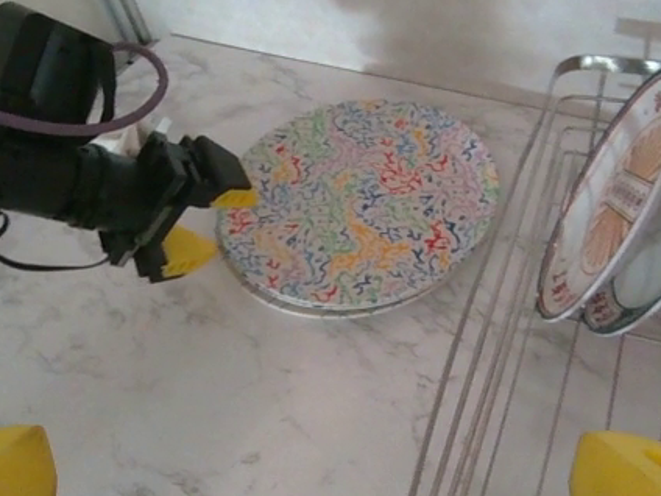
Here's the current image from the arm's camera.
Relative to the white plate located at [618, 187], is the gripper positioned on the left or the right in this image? left
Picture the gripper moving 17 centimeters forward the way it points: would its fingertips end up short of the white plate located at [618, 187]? Yes.
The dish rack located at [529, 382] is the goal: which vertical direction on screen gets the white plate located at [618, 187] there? down
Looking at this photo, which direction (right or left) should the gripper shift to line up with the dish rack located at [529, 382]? right
